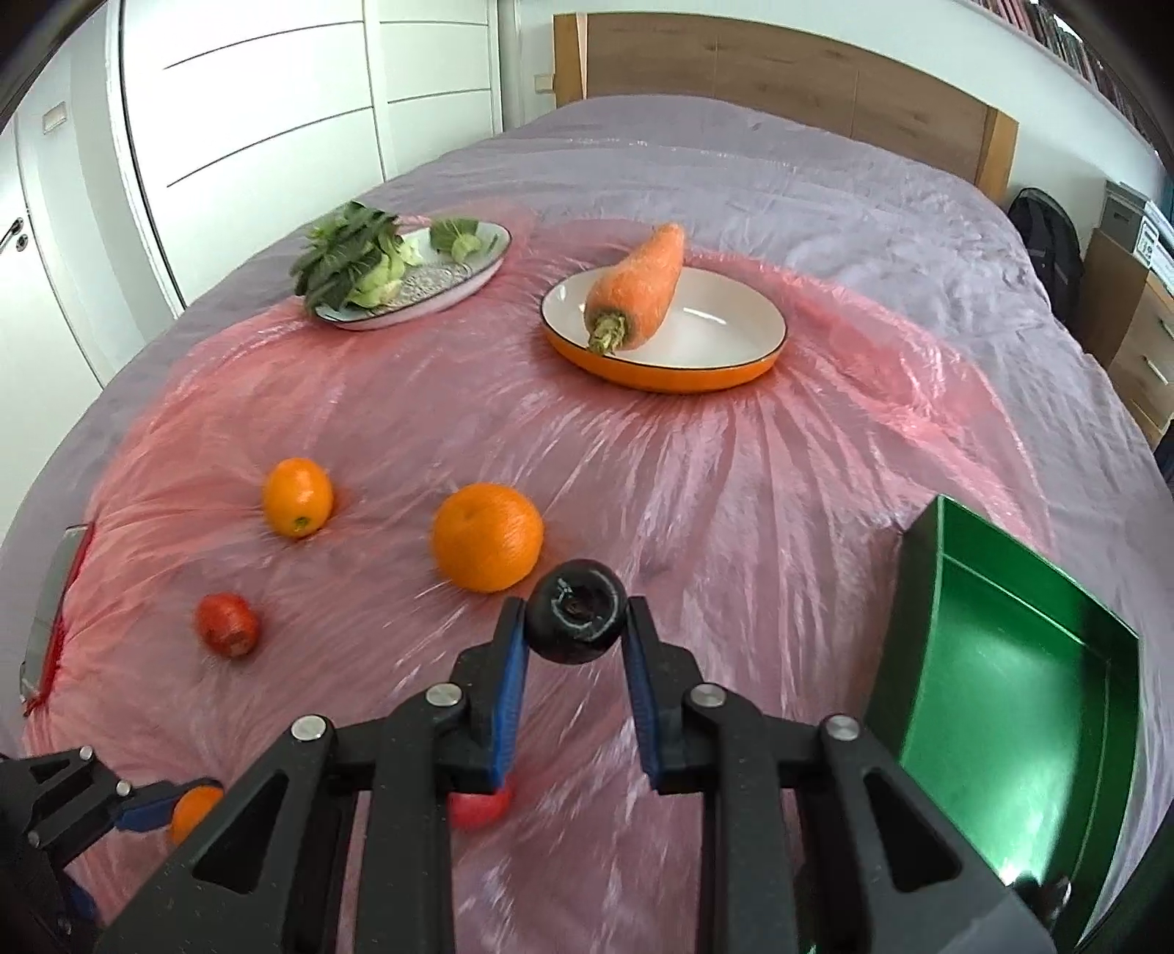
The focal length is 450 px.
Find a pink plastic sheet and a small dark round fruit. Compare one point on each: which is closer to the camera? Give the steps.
Pink plastic sheet: pixel (756, 508), depth ≈ 18.6 cm
Small dark round fruit: pixel (577, 610), depth ≈ 10.6 cm
Depths: 10.6 < 18.6
Answer: small dark round fruit
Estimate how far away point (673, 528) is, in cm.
18.4
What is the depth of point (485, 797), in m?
0.115
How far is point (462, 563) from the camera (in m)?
0.168
